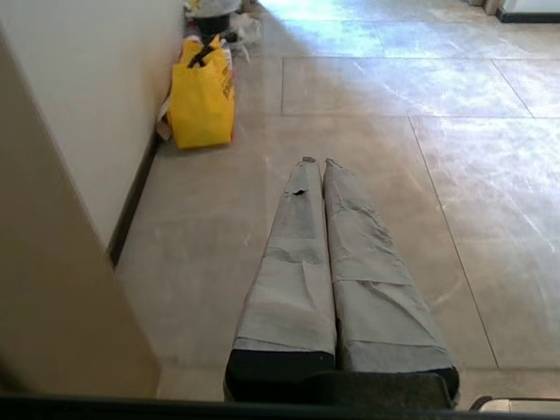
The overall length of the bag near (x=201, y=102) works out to 30.9 centimetres.
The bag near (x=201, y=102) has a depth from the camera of 110.2 centimetres.
